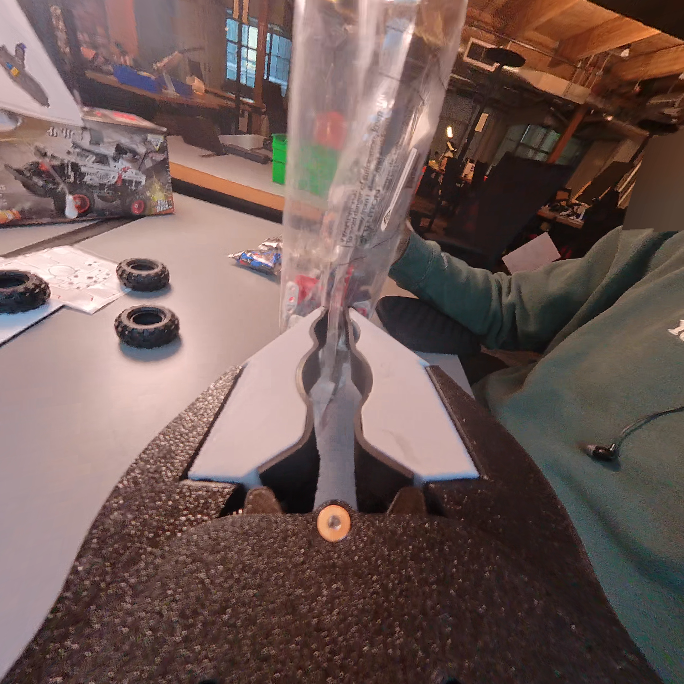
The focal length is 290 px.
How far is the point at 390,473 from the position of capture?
68 millimetres

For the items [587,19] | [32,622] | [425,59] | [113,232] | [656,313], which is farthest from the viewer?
[587,19]

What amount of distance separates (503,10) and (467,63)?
767mm

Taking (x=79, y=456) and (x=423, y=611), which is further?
(x=79, y=456)

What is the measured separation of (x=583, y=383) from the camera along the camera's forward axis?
0.29 m

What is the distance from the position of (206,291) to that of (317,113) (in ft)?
1.06

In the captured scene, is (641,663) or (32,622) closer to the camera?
(641,663)

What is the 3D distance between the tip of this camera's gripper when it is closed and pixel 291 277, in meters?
0.04

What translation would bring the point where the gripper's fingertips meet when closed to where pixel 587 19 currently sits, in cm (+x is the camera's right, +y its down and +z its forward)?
(359.9, -471.2, 405.2)

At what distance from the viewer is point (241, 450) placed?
6.9 centimetres

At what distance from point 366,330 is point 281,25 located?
6.38 m

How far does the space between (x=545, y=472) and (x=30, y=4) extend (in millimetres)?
944

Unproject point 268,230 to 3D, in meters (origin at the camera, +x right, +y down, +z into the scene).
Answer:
(-0.166, -0.251, 0.648)

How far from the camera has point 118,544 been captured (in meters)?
0.05

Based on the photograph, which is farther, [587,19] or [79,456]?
[587,19]

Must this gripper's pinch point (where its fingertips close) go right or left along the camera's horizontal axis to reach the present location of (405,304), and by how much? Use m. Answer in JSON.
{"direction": "right", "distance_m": 0.110}

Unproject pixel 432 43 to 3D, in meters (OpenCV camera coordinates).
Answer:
(0.037, -0.120, 0.116)

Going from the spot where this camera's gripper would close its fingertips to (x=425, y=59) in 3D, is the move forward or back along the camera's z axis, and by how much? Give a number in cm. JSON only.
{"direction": "back", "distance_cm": 3.5}

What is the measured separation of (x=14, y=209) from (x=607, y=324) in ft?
2.45

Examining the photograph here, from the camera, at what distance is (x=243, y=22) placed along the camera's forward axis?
13.449ft

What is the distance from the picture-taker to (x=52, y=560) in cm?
16.1

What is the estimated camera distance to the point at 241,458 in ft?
0.22

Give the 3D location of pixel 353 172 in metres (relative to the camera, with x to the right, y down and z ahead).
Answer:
(0.005, -0.077, 0.130)

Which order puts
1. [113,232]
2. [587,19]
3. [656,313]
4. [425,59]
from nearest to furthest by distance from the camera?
[425,59]
[656,313]
[113,232]
[587,19]

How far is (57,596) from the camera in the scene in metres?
0.15

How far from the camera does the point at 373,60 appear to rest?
0.12 metres

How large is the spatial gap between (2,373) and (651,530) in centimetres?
51.0
